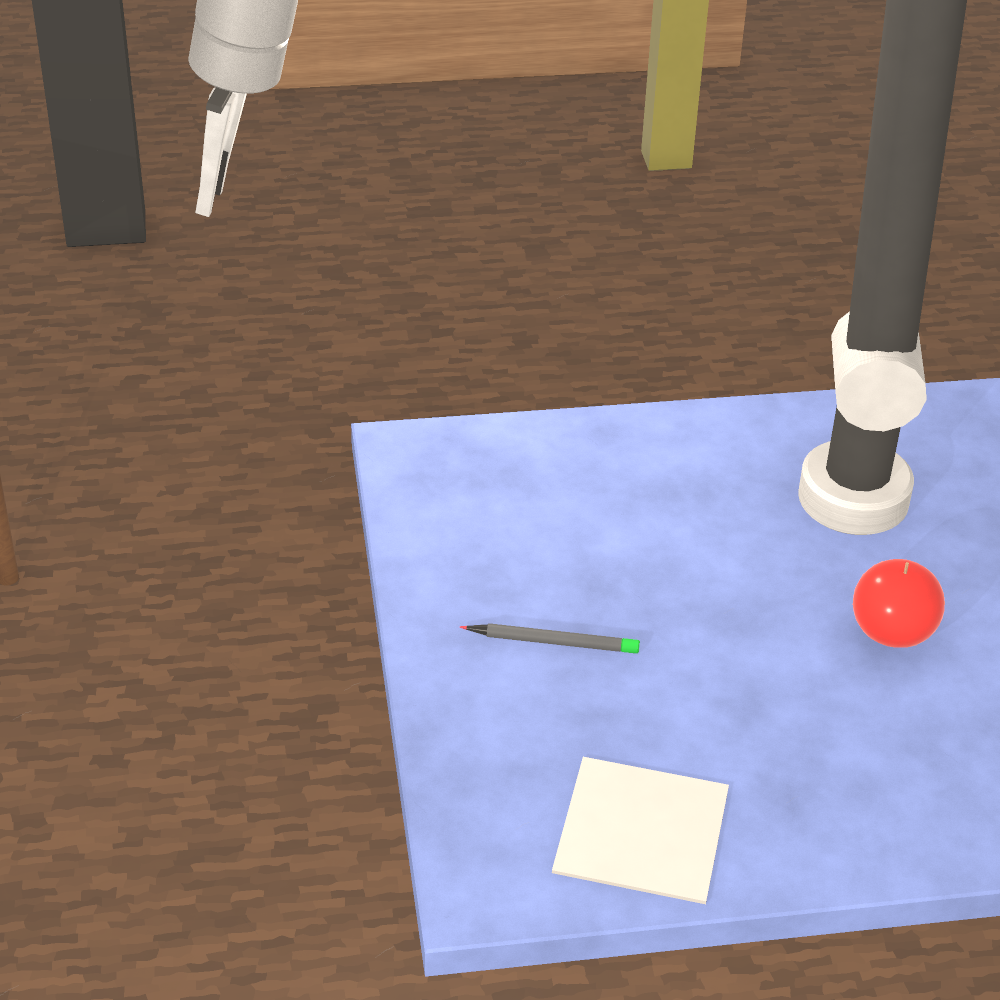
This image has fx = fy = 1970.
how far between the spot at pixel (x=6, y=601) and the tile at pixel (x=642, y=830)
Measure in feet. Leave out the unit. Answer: 4.3
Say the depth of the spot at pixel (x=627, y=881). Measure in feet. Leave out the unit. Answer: 4.5
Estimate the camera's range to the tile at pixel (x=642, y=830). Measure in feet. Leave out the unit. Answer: 4.6
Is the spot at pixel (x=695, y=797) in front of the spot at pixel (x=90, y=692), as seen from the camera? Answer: Yes
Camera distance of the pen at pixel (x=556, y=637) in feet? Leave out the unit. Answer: 5.1
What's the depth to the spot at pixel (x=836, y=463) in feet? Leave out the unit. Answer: 5.4
